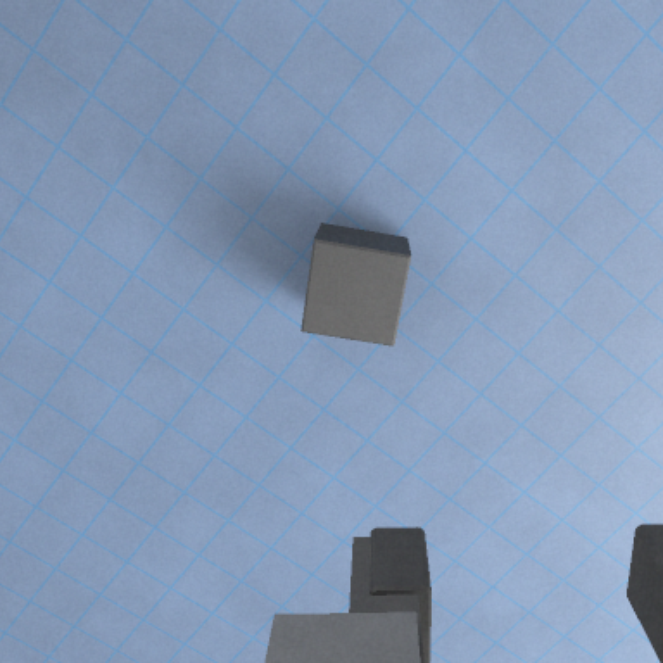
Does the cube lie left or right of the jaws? left
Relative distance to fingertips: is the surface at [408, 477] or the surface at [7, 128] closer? surface at [408, 477]
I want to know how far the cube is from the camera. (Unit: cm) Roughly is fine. 19
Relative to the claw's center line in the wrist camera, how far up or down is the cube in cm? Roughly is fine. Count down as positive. -4
